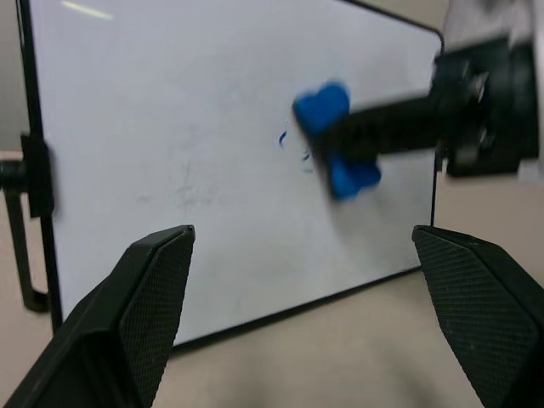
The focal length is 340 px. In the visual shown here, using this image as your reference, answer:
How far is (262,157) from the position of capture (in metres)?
0.202

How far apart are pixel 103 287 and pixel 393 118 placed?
14.8 cm

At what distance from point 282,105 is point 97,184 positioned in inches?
4.45

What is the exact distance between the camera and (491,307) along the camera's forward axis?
0.069 metres

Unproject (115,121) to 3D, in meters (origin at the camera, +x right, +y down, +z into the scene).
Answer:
(-0.074, -0.040, 0.158)

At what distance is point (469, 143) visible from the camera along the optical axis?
0.486 ft

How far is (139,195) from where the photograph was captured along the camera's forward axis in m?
0.168

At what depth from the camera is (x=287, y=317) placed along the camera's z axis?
0.737 ft

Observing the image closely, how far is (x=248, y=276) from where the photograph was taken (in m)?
0.204

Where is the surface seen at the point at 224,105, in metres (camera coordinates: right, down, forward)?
(-0.026, -0.055, 0.186)

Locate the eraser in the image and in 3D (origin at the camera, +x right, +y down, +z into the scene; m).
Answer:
(327, 115), at (0.033, -0.054, 0.200)

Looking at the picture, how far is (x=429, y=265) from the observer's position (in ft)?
0.311

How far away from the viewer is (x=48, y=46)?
0.141 metres

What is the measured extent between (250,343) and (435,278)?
138 mm

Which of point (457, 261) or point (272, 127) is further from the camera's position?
point (272, 127)

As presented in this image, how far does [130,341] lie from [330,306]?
0.197m

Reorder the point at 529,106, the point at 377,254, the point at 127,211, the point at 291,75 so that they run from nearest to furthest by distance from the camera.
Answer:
the point at 529,106 → the point at 127,211 → the point at 291,75 → the point at 377,254

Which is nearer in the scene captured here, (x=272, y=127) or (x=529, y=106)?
(x=529, y=106)
